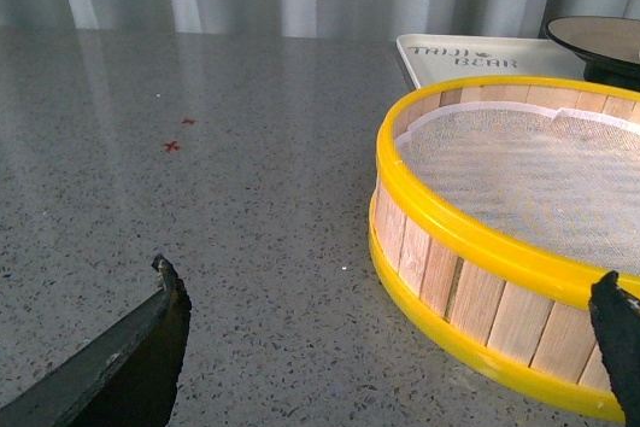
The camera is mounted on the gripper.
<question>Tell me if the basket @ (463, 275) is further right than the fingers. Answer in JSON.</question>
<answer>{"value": true}</answer>
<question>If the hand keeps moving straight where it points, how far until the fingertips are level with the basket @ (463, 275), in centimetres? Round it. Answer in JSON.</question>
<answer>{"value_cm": 7}</answer>
